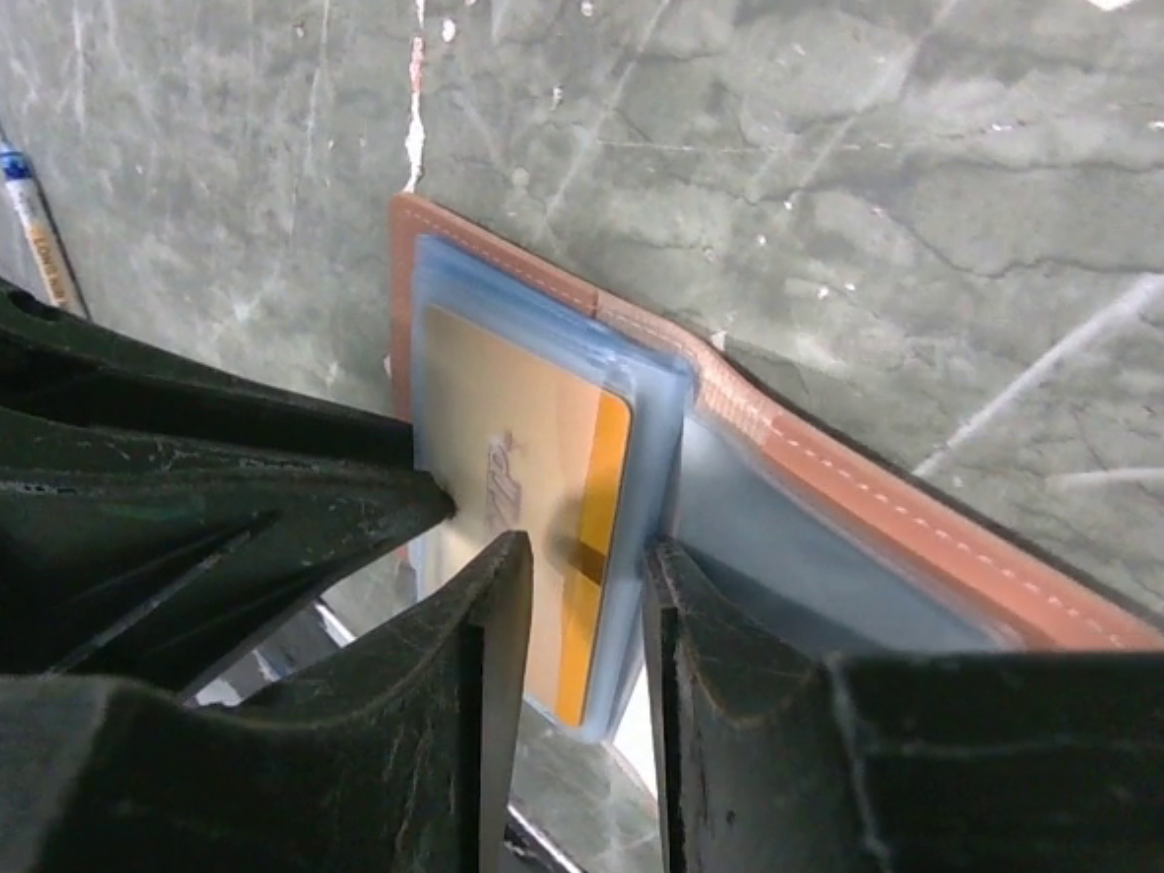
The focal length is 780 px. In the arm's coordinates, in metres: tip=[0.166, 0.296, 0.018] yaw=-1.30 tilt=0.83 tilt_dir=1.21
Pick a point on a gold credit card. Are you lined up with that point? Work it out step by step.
Gold credit card: at (526, 440)
Spot straight below the gripper: (601, 543)
Offset right in the image ≈ -0.019 m
Offset up in the image ≈ 0.017 m
Image right, in the arm's axes = (cos(yaw), sin(yaw)) = (cos(-1.30), sin(-1.30)) = (0.267, -0.964)
Image up, in the arm's axes = (-sin(yaw), cos(yaw)) = (0.964, 0.267)
Move = offset right * image right + offset up * image up = -0.019 * (0.267, -0.964) + 0.017 * (0.964, 0.267) = (0.011, 0.023) m
New position = tip + move = (0.166, 0.296) + (0.011, 0.023) = (0.177, 0.319) m
Distance to move = sqrt(0.011^2 + 0.023^2) = 0.025 m
Lined up (within 0.02 m)? 0.025 >= 0.02, so no
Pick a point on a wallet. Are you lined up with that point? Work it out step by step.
Wallet: at (841, 554)
Spot straight below the gripper: (601, 543)
Offset right in the image ≈ 0.045 m
Offset up in the image ≈ 0.012 m
Image right, in the arm's axes = (cos(yaw), sin(yaw)) = (cos(-1.30), sin(-1.30)) = (0.267, -0.964)
Image up, in the arm's axes = (-sin(yaw), cos(yaw)) = (0.964, 0.267)
Move = offset right * image right + offset up * image up = 0.045 * (0.267, -0.964) + 0.012 * (0.964, 0.267) = (0.024, -0.040) m
New position = tip + move = (0.166, 0.296) + (0.024, -0.040) = (0.190, 0.256) m
Distance to move = sqrt(0.024^2 + (-0.040)^2) = 0.047 m
Lined up (within 0.02 m)? 0.047 >= 0.02, so no
